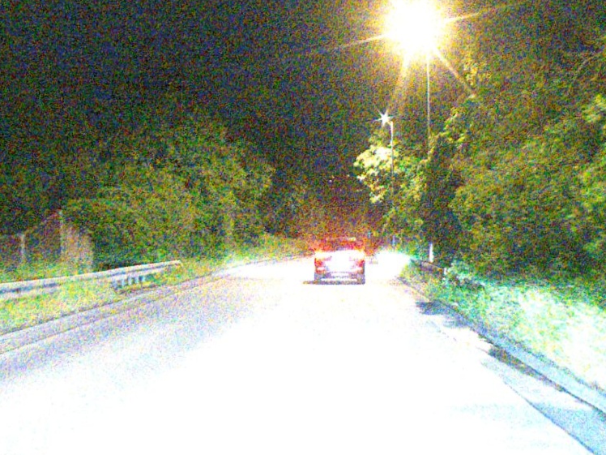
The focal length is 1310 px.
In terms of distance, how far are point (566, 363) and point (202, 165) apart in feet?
148

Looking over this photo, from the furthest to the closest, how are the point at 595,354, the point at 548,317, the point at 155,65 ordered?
the point at 155,65, the point at 548,317, the point at 595,354

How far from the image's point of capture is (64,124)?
47.5 m

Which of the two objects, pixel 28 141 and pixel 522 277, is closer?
pixel 522 277

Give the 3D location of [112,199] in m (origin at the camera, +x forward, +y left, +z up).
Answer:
(41.86, 6.05, 0.84)

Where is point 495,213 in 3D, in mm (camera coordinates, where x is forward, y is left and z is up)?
(18608, -2752, 193)

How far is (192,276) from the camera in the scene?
155 ft

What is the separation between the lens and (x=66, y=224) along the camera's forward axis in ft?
111

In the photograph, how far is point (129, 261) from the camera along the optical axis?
39057mm

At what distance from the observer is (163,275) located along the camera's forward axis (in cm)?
4203

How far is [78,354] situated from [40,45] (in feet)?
112

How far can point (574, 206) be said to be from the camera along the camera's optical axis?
53.8 feet

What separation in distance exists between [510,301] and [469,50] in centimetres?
1884

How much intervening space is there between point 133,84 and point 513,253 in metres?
50.2

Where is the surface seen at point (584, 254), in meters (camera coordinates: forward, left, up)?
(17.80, -3.87, -0.35)

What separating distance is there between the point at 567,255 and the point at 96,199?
2501 centimetres

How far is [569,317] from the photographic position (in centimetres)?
1544

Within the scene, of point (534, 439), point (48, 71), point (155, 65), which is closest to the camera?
point (534, 439)

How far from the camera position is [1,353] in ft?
60.9

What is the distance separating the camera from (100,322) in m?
24.9

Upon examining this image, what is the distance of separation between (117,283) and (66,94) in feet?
60.6

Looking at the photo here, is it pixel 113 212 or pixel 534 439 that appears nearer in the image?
pixel 534 439
